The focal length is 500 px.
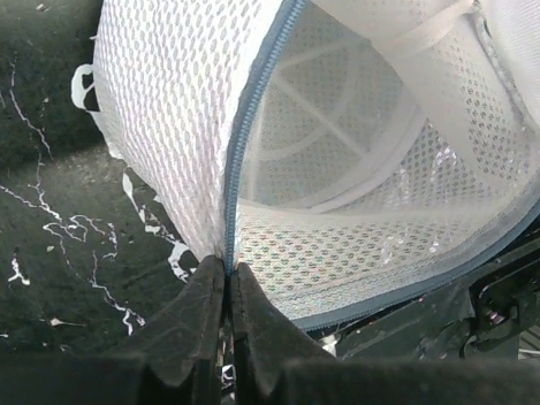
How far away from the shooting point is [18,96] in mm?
208

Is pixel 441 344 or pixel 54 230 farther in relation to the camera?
pixel 441 344

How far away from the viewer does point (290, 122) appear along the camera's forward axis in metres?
0.250

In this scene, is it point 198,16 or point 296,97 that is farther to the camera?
point 296,97

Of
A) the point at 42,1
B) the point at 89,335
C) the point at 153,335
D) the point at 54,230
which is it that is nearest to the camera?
the point at 153,335

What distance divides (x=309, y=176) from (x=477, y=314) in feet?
0.760

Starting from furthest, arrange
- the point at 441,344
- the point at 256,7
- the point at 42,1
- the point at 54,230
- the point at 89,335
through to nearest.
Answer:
the point at 441,344, the point at 89,335, the point at 54,230, the point at 42,1, the point at 256,7

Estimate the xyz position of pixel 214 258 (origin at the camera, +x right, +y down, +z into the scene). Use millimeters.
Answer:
(-15, 16, 138)

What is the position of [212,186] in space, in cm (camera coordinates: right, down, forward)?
(-1.5, -0.4, 13.0)

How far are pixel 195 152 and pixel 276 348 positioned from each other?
6.7cm

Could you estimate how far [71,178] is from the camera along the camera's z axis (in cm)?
23.0

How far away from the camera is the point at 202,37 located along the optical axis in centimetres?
12.7

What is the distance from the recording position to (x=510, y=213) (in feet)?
0.639

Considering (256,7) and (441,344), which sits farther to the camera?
(441,344)

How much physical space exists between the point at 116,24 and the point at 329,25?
11.0 cm

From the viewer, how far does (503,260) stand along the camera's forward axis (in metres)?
0.395

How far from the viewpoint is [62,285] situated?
247mm

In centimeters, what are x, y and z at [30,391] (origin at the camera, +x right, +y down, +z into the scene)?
(-1.6, 1.2, 3.1)

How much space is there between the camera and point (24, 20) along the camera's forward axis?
0.200 metres

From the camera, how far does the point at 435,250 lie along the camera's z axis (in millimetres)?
187

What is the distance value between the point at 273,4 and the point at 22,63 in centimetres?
14.2

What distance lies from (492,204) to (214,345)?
0.475 feet

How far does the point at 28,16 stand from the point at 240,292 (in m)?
0.161
